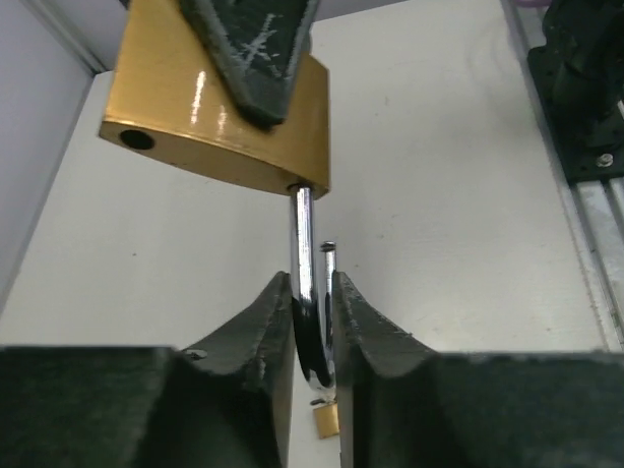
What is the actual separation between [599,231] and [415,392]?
0.435 m

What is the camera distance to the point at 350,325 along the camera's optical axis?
94 mm

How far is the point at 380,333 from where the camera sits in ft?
0.291

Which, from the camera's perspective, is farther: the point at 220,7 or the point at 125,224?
the point at 125,224

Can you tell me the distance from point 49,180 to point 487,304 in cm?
66.0

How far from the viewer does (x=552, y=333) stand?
1.154 ft

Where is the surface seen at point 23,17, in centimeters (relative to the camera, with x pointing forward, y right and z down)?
(64.1, -46.6, -35.0)

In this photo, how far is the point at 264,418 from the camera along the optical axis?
0.074 m

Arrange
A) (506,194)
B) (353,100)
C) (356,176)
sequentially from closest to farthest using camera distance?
(506,194) → (356,176) → (353,100)

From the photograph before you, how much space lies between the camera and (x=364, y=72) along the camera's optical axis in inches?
22.11

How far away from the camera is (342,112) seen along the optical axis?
0.538 metres

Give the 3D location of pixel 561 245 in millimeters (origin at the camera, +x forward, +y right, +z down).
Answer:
(383, 243, 11)

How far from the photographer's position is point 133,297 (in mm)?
488

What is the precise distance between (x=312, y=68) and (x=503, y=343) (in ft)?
1.069

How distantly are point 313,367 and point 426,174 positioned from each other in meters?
0.377

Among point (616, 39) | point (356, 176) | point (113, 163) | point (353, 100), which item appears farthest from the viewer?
point (113, 163)

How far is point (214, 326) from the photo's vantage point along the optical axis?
0.442 m

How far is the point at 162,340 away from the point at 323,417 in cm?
20.9

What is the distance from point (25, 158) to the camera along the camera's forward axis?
24.24 inches

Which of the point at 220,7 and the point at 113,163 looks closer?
the point at 220,7

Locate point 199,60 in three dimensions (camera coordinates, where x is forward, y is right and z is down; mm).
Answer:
(108, -31, -47)

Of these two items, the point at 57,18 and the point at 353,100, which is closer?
the point at 353,100
